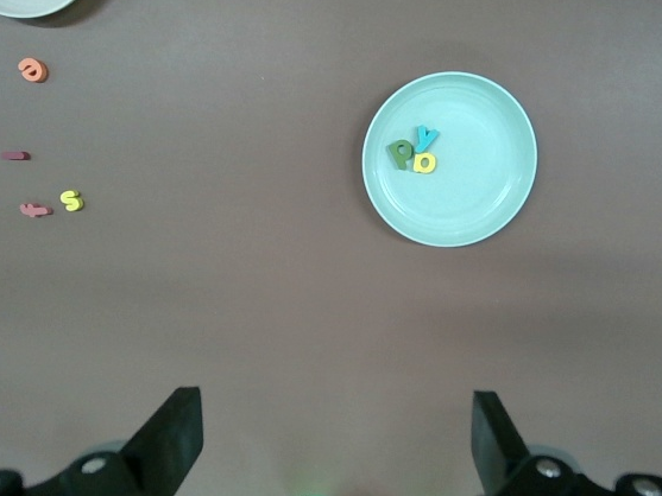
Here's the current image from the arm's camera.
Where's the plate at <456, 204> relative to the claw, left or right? Right.
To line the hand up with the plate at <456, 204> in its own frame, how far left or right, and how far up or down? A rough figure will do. Move 12 cm right and 5 cm up.
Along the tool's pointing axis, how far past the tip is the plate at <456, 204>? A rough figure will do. 40 cm from the fingertips.
